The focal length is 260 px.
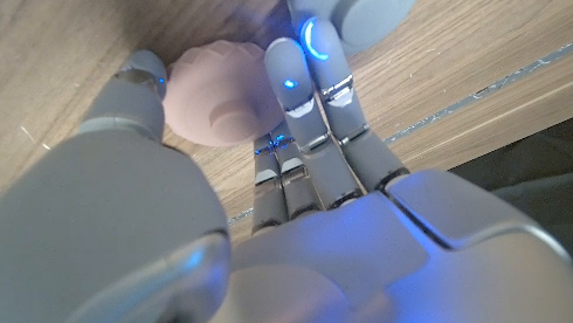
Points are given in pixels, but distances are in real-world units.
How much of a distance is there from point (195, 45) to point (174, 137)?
7.5 cm

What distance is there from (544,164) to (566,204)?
60mm

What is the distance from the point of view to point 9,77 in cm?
12.0

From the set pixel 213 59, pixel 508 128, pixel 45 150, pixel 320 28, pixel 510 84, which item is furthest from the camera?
pixel 508 128

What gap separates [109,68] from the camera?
127 mm

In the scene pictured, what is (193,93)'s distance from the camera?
0.130 meters

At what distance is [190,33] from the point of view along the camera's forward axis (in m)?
0.121

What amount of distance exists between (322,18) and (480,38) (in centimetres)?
13.7

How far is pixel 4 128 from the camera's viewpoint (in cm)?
14.4

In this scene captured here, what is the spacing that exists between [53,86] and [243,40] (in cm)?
9.2

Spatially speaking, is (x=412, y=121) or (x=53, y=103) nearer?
(x=53, y=103)

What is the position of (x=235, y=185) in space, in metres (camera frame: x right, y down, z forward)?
(-0.054, 0.023, 0.284)

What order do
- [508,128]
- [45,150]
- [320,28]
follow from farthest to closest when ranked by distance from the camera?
[508,128]
[45,150]
[320,28]

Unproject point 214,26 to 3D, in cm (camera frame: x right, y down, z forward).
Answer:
(-3.3, -5.8, 12.1)

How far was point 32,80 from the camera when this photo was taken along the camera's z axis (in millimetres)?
124

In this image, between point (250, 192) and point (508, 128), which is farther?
point (508, 128)

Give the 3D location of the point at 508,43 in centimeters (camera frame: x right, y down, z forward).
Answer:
(16.5, -8.0, 18.4)

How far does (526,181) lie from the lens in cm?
40.2

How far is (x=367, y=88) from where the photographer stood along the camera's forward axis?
0.626 ft

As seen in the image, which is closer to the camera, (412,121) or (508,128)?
(412,121)

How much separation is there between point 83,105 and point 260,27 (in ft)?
0.333

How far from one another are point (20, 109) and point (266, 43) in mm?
126

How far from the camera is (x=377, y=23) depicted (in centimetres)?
10.6
